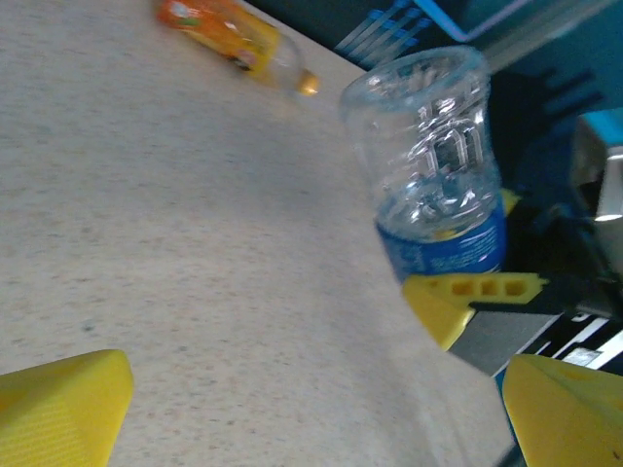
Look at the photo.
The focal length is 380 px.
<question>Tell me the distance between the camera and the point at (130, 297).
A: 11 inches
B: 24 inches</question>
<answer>A: 11 inches</answer>
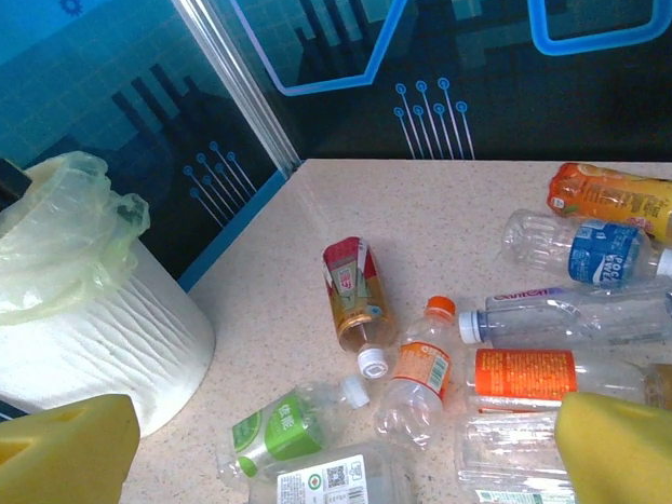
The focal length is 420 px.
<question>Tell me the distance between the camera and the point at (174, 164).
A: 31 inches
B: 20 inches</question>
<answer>A: 31 inches</answer>
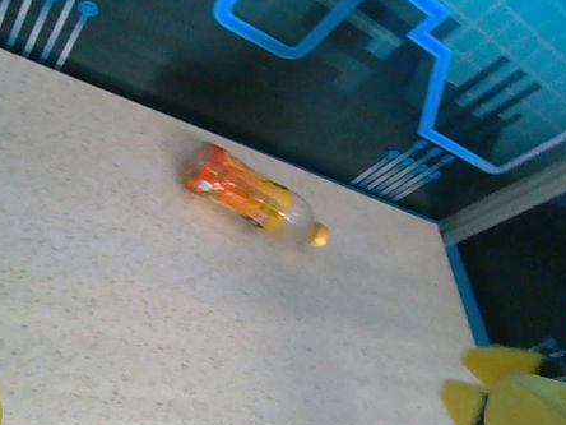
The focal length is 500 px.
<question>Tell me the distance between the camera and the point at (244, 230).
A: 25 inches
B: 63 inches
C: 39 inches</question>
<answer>A: 25 inches</answer>
